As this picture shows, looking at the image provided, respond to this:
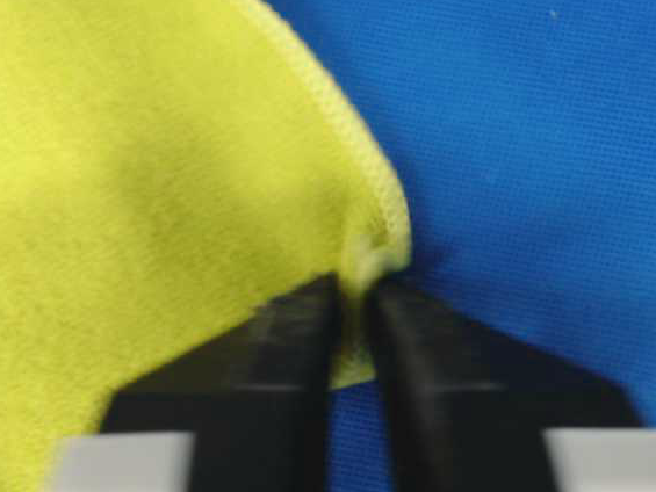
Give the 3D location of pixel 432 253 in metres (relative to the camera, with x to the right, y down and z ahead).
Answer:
(0.023, 0.002, 0.163)

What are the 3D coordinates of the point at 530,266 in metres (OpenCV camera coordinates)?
(0.043, 0.004, 0.161)

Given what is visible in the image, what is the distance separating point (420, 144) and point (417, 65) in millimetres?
17

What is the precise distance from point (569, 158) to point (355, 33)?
5.4 cm

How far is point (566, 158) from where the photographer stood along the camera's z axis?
162mm

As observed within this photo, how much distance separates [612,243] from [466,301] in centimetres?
3.3

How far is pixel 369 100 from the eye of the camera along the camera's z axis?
17.0cm

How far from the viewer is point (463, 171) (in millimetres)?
163

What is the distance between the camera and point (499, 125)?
16.3cm

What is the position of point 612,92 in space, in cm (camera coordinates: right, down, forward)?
(6.2, -3.3, 16.3)

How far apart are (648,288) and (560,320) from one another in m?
0.02

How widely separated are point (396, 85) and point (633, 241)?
0.200ft

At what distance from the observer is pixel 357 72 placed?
6.77 inches

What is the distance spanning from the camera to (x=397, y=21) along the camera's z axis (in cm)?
16.6

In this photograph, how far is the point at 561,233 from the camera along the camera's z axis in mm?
161

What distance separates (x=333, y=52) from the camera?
0.18 m

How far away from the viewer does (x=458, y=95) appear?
164 mm

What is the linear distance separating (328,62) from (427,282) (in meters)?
0.06
